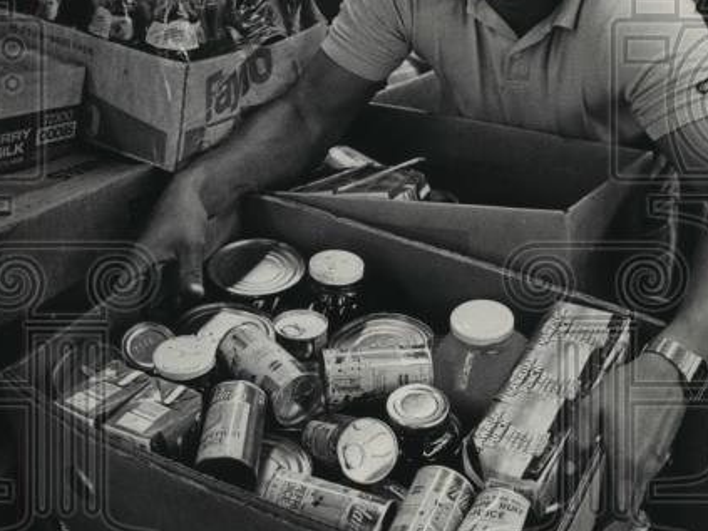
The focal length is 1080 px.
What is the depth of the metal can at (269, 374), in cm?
140.4
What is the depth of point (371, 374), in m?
1.409
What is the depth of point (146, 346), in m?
1.410
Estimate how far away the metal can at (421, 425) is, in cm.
133.8
